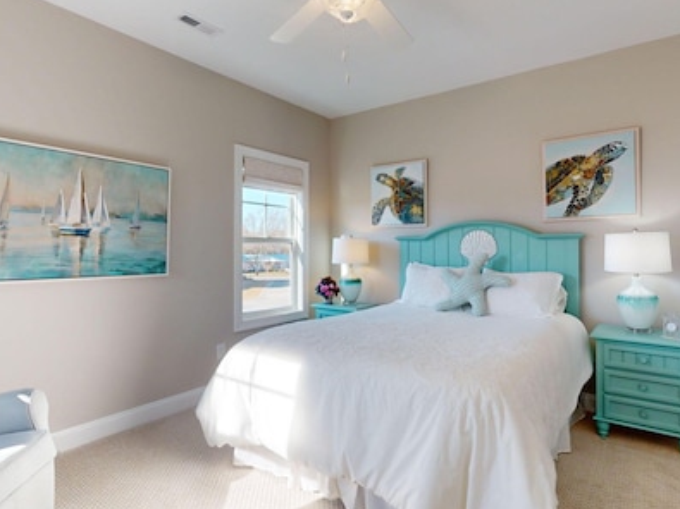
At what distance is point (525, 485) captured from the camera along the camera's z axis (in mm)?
1446

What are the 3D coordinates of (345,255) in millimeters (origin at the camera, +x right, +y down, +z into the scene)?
(61, 4, 4146)

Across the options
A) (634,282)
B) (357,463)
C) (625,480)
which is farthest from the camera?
(634,282)

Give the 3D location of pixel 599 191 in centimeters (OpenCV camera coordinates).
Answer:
(199, -48, 309)

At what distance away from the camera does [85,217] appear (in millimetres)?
2808

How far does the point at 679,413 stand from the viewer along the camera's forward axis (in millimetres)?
2459

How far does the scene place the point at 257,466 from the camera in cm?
244

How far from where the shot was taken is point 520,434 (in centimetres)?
150

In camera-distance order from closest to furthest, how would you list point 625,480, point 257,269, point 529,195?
1. point 625,480
2. point 529,195
3. point 257,269

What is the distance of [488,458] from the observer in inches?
60.4

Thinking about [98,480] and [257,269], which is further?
[257,269]

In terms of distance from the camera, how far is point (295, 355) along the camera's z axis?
216 centimetres

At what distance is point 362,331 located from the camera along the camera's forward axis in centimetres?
249

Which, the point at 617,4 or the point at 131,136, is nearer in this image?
the point at 617,4

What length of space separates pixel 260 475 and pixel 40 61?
2.81 metres

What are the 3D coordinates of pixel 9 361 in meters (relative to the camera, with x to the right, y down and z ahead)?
(-1.92, 0.62, 2.52)

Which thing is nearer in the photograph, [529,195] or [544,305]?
[544,305]

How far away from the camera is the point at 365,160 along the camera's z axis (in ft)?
14.7

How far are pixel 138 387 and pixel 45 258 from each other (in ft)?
3.66

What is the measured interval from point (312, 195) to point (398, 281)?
1.32 meters

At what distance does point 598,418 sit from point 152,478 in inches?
110

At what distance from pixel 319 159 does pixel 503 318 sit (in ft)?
8.85

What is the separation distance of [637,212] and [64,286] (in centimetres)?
397
